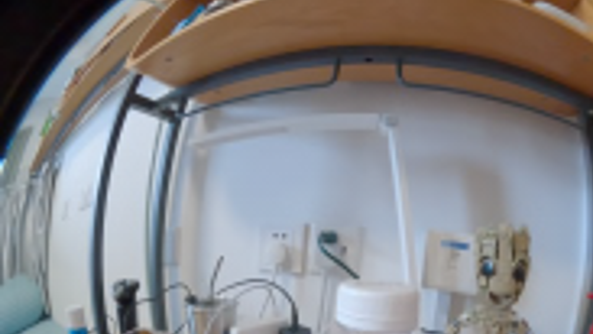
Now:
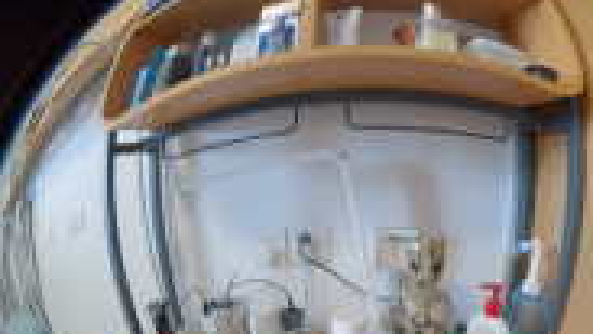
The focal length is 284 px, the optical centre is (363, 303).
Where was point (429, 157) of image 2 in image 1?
[495, 153]
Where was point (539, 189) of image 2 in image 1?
out of view
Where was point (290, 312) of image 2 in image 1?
[291, 331]
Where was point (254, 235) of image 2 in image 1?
[265, 227]
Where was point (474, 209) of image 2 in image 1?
[548, 223]
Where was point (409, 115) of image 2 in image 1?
[471, 104]
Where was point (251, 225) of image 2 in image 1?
[264, 214]
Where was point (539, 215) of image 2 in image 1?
out of view
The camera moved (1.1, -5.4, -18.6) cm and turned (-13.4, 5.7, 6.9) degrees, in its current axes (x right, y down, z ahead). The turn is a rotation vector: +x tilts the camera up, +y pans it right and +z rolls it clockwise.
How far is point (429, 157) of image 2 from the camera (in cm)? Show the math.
Same point in image 1: (495, 153)
Lens distortion: too large to triangulate
Depth ≈ 51.8 cm
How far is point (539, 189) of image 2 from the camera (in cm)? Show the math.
Same point in image 1: out of view, so can't triangulate
Depth ≈ 47.5 cm
